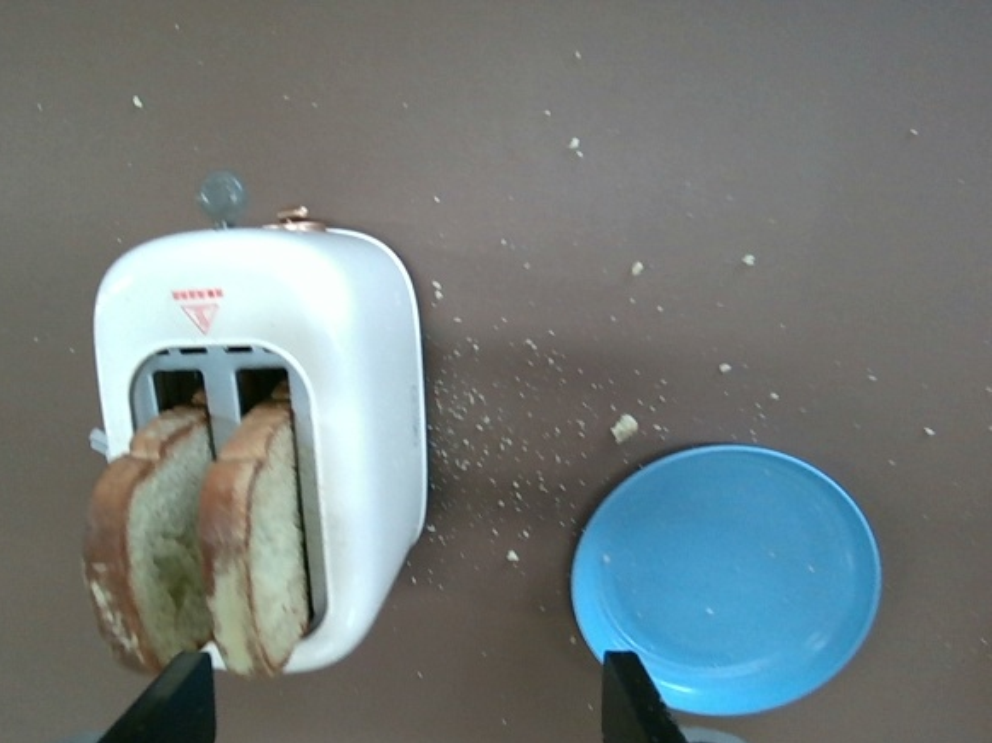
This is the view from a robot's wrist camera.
Horizontally, the bread slice at (142, 552) is offset from the gripper to the left.
The blue plate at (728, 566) lies ahead of the gripper tips, along the gripper axis, by 11.3 inches.
To center on the blue plate, the arm must translate right.
